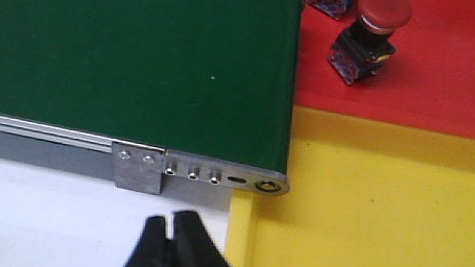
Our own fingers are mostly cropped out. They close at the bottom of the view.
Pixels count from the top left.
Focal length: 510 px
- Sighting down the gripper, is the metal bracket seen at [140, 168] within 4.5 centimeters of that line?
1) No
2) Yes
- 1)
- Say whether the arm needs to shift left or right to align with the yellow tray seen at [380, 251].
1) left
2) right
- 2)
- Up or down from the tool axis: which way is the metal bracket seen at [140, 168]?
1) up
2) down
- 2)
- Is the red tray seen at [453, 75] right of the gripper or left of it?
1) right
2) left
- 1)
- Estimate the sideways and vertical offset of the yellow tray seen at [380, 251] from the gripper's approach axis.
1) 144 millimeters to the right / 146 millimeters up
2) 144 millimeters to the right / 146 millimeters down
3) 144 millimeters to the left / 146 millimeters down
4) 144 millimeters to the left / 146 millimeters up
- 2)
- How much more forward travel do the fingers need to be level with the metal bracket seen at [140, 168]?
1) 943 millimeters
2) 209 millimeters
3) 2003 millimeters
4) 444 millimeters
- 2)
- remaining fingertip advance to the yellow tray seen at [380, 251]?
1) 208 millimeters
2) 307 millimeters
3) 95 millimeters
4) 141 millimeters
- 1)
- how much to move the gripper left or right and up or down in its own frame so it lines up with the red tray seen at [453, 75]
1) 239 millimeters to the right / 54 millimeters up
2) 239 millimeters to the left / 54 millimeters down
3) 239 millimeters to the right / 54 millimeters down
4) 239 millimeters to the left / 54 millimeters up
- 3)
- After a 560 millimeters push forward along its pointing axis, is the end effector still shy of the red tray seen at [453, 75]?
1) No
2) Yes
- 1)
